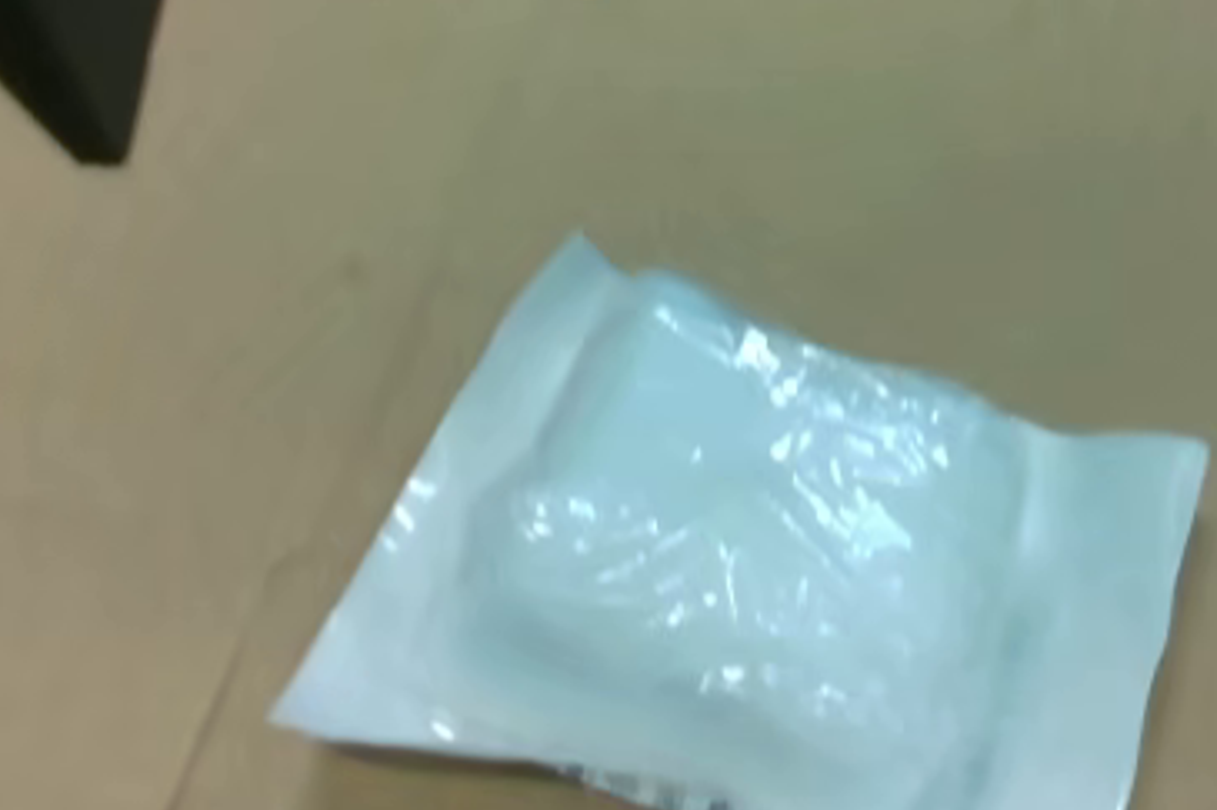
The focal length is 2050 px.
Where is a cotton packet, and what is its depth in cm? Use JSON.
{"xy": [761, 625], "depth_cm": 20.1}
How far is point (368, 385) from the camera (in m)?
0.248
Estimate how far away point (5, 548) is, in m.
0.233
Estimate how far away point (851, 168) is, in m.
0.272
